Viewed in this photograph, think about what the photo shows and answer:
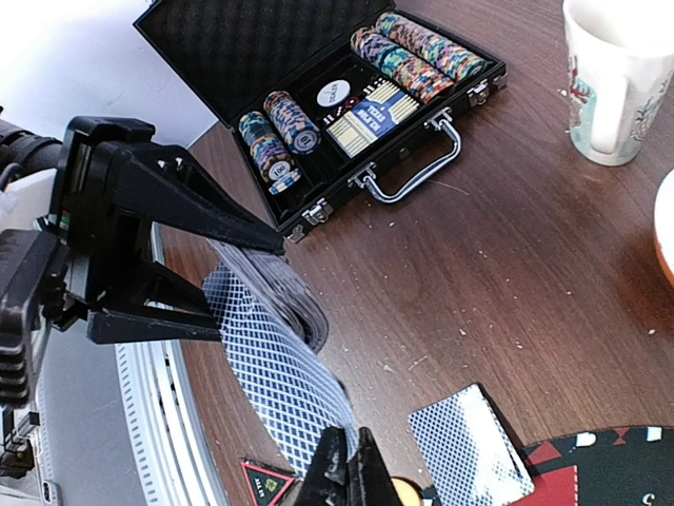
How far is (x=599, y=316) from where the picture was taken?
0.735ft

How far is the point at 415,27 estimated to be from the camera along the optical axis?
369mm

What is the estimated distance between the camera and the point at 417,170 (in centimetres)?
34.5

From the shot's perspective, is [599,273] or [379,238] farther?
[379,238]

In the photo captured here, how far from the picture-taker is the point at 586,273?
0.790ft

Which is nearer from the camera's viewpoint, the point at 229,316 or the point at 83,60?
the point at 229,316

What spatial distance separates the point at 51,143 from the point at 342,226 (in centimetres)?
27.2

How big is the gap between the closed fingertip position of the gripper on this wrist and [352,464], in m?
0.019

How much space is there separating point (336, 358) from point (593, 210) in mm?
262

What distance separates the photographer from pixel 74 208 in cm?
11.7

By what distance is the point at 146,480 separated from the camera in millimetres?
340

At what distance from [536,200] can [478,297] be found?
10.2 centimetres

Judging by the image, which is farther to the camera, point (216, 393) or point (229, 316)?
point (216, 393)

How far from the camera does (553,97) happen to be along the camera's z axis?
30.7cm

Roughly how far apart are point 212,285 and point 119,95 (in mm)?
539

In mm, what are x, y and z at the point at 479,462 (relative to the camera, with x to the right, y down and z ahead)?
(102, 157, 220)

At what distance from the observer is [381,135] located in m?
0.344

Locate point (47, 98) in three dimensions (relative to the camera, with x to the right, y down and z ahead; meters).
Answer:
(-0.505, -0.259, 0.432)

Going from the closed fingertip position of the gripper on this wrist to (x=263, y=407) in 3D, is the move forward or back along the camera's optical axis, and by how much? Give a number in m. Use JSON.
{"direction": "forward", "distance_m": 0.024}

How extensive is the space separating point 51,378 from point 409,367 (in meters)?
0.717

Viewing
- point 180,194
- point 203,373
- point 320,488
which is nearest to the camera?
point 320,488

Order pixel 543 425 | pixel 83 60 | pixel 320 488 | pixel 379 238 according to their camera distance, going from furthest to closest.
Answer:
1. pixel 83 60
2. pixel 379 238
3. pixel 543 425
4. pixel 320 488

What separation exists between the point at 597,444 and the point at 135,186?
31.9cm

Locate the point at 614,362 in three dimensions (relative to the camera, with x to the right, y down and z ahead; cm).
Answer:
(20.5, 8.4, 20.6)

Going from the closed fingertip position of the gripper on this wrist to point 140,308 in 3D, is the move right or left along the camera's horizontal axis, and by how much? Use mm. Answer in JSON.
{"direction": "left", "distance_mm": 93}

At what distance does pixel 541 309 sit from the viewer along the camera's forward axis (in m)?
0.248

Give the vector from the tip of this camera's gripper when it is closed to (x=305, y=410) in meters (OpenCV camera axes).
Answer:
(-0.013, -0.004, 0.013)
